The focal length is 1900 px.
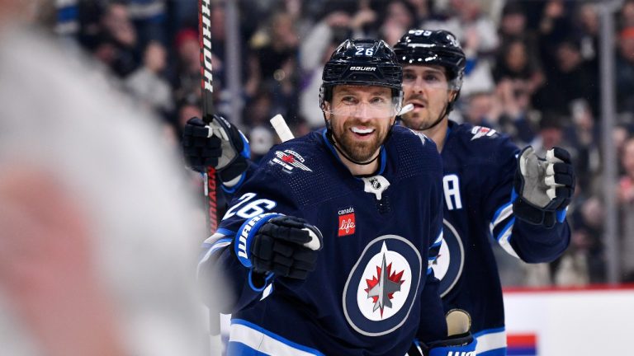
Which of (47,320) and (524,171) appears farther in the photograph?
(524,171)

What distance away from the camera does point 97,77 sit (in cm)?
165

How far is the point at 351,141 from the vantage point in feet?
18.0

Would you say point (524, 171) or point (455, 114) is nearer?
point (524, 171)

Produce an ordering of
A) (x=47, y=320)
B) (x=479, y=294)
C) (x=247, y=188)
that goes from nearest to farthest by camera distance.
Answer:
(x=47, y=320) < (x=247, y=188) < (x=479, y=294)

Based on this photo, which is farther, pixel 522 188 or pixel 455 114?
pixel 455 114

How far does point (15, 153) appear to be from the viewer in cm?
130

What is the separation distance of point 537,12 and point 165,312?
9.49 meters

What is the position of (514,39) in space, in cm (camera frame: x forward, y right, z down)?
(1097, 114, -80)

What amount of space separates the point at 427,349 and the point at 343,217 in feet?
2.77

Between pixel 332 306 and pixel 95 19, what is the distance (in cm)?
533

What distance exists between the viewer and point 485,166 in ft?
22.5

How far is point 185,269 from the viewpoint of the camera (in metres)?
1.47

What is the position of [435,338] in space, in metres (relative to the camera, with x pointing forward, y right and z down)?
(5.99, 0.37, 0.51)

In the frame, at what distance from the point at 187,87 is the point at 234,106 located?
42 cm

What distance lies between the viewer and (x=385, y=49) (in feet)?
19.0

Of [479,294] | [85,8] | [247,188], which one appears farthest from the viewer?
[85,8]

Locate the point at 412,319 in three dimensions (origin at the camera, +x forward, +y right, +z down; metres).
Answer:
(5.64, 0.28, 0.42)

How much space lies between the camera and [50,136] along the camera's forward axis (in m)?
1.33

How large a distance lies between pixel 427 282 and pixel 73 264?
181 inches

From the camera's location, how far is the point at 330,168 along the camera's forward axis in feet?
17.9

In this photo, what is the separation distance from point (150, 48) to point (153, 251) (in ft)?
30.3

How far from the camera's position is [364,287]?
211 inches
